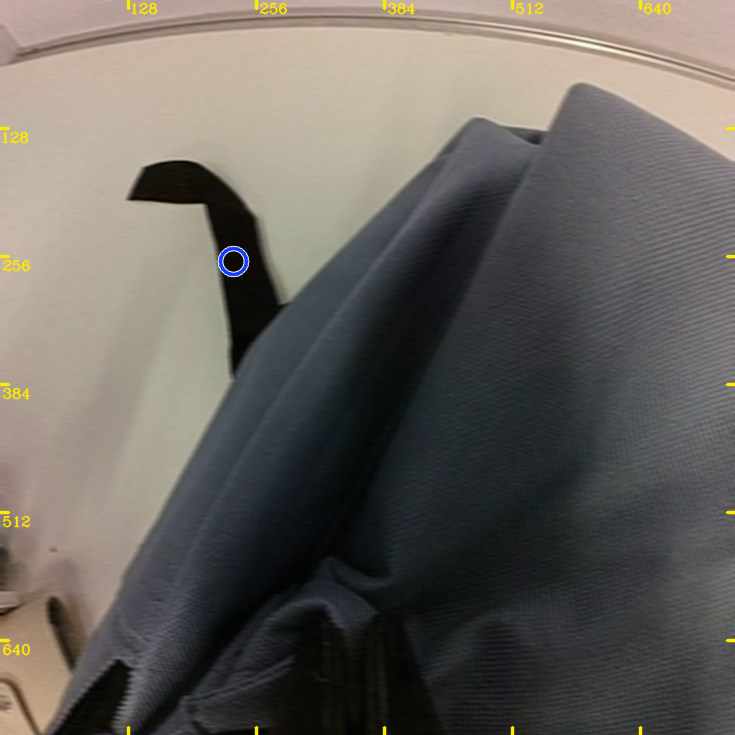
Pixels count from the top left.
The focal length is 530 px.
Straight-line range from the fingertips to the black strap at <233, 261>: 0.213 meters.
